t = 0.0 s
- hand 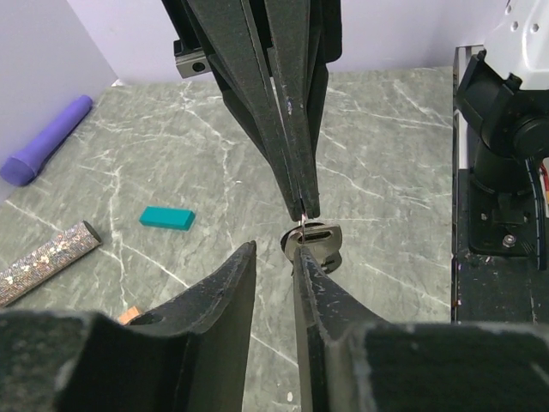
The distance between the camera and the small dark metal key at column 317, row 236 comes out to 0.15 metres.
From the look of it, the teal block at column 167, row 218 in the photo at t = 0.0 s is 0.50 metres from the camera.
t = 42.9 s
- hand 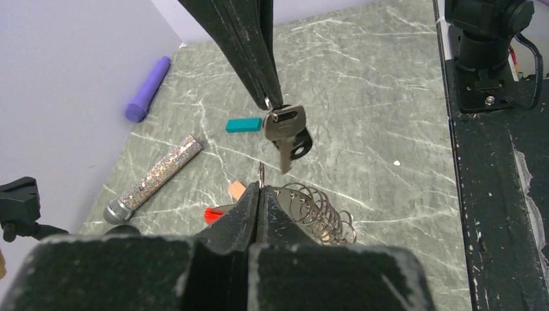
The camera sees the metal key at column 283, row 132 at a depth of 0.15 metres.
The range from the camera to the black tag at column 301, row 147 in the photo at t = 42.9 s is 0.17 metres.
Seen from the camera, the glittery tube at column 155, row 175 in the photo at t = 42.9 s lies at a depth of 0.55 metres.
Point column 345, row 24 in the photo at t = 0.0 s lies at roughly 0.61 metres from the camera.
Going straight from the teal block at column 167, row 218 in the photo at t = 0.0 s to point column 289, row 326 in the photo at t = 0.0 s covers 0.23 metres.
